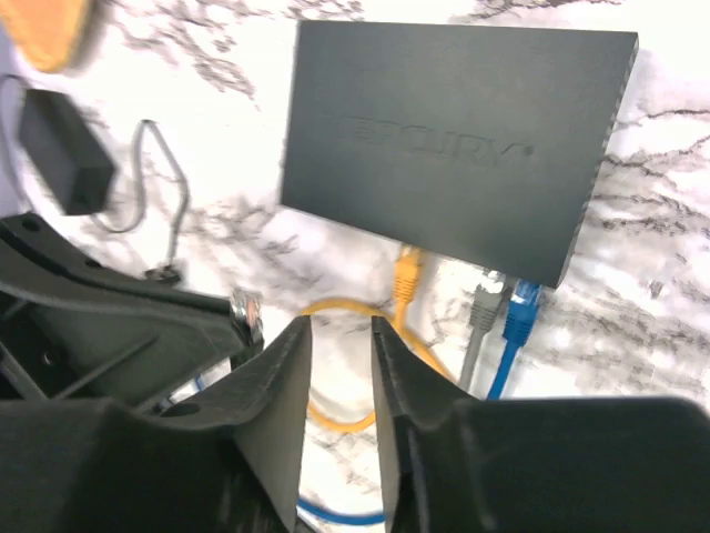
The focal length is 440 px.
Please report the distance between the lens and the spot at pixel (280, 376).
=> 3.6 in.
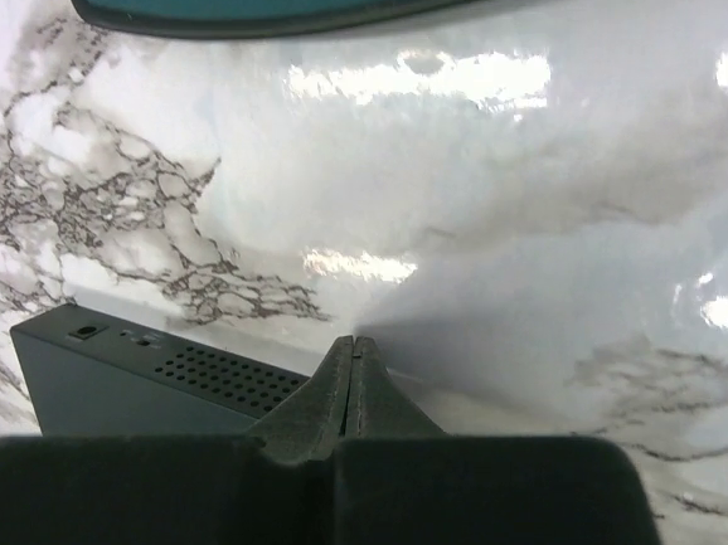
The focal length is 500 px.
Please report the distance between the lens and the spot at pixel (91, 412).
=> 7.4 in.
